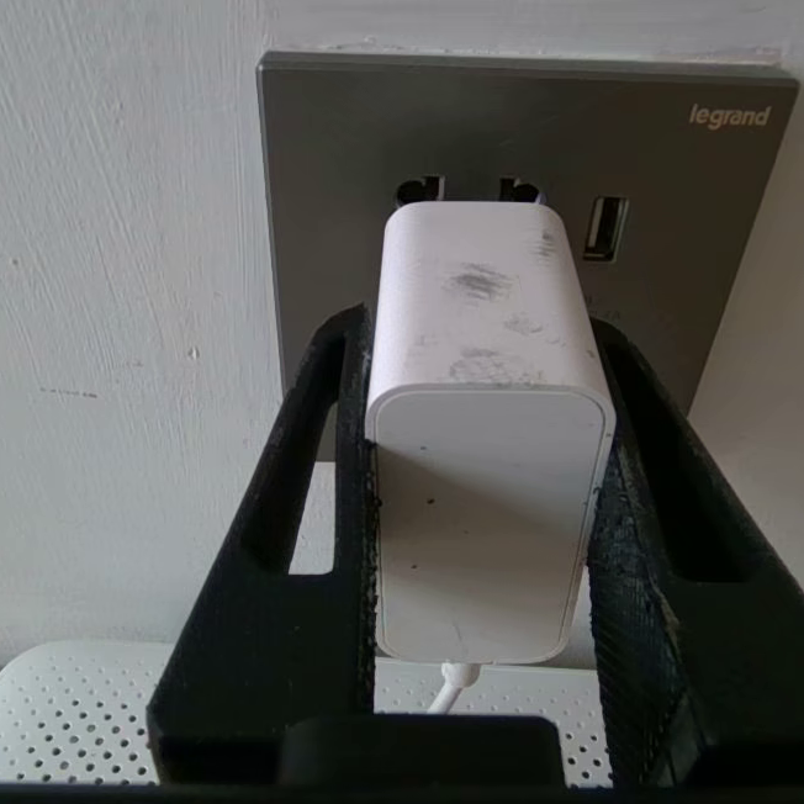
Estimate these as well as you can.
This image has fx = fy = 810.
If the wall socket is struck on the side facing away from the adapter, which way does it get knocked from the camera's view, right or left? Answer in JSON.

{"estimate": "right"}

Held up as a printed transparency and seen from its printed side, which side of the wall socket would the adapter be on, right or left? Answer in JSON.

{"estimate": "right"}

With y pointing up, when moving the mouse from the adapter to the wall socket, is the vertical offset negative or positive? Answer in JSON.

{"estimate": "positive"}

